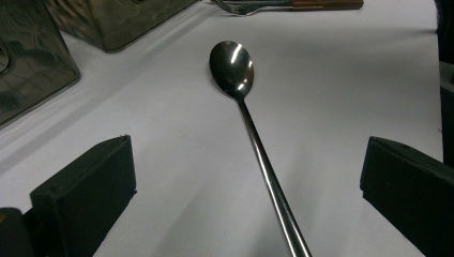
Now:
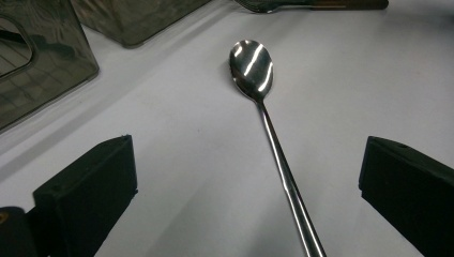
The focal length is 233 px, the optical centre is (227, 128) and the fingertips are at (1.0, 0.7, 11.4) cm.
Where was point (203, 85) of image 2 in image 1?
[185, 86]
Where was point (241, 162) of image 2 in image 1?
[223, 159]
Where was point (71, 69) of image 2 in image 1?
[51, 74]
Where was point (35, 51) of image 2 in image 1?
[12, 58]
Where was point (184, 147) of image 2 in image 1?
[167, 147]
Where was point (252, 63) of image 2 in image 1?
[232, 63]
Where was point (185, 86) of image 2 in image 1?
[167, 87]
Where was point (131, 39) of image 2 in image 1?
[112, 43]
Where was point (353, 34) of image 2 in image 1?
[331, 33]
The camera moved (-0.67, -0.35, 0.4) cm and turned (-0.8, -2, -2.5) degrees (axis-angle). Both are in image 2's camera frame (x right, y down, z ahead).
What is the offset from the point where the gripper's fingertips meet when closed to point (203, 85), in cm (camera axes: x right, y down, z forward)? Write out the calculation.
Same point in image 1: (185, 86)
Lens distortion: small
Corrected for the turn = (185, 86) rotated by (0.8, 2, 2.5) degrees = (195, 81)
Shift in x = 195 - 203 = -8 px, too small to triangulate
Depth ≈ 18.3 cm
Right of the camera = (x - centre x) * depth / focal length = (203 - 227) * 18.3 / 233 = -1.9 cm
Down from the camera = (y - centre y) * depth / focal length = (85 - 128) * 18.3 / 233 = -3.4 cm
Offset = (right, down, depth) - fingertips = (-1.9, -3.4, 18.3) - (1.0, 0.7, 11.4) = (-2.9, -4.1, 6.9) cm
Would closing now pinch that exact spot? no
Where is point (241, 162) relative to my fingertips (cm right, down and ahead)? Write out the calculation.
Same point in image 1: (223, 159)
Lens distortion: small
Corrected for the turn = (223, 159) rotated by (0.8, 2, 2.5) degrees = (230, 156)
Shift in x = 230 - 241 = -11 px
Pixels from centre = 230 - 227 = 3 px
Depth = (focal length * move right - pixels from centre * move ahead) / shift = (233 * (-0.67) - 3 * 0.4) / (-11) = (-156.11 - 1.2) / (-11) = -157.31 / (-11) = 14.3 cm
Right of the camera = (x - centre x) * depth / focal length = (241 - 227) * 14.3 / 233 = 0.9 cm
Down from the camera = (y - centre y) * depth / focal length = (162 - 128) * 14.3 / 233 = 2.1 cm
Offset = (right, down, depth) - fingertips = (0.9, 2.1, 14.3) - (1.0, 0.7, 11.4) = (-0.1, 1.4, 2.9) cm
Would closing now pinch that exact spot? no
